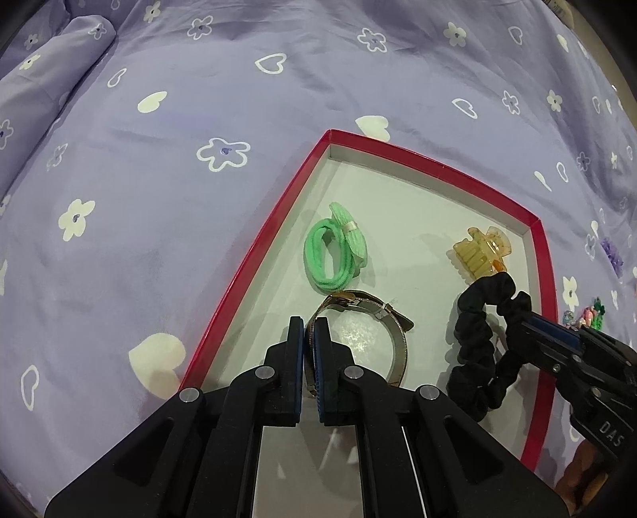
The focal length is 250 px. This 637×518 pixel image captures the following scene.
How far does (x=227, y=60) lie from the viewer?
0.211 metres

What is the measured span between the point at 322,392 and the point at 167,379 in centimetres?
9.0

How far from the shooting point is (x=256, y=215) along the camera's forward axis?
15.3cm

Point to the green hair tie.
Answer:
(331,255)

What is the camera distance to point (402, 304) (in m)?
0.141

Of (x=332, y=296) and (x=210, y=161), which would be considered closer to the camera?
(x=332, y=296)

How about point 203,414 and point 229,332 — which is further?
point 229,332

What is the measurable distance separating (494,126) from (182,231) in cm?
36.5

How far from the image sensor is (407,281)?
148 mm

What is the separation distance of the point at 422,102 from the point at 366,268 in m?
0.217

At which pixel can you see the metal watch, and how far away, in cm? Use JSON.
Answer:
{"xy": [370, 307], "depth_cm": 13.5}

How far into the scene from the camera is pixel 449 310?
13.9 centimetres

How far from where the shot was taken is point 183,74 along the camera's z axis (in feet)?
0.668

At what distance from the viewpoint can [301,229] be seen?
0.521ft

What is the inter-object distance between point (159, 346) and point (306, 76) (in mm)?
278

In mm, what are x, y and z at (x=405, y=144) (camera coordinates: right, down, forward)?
(96, -114, 205)

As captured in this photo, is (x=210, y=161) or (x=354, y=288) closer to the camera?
(x=354, y=288)

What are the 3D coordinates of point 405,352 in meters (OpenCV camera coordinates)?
(0.054, 0.049, 0.121)

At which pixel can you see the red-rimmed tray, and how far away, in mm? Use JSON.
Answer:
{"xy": [255, 247], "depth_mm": 125}

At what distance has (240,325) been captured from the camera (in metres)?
0.125
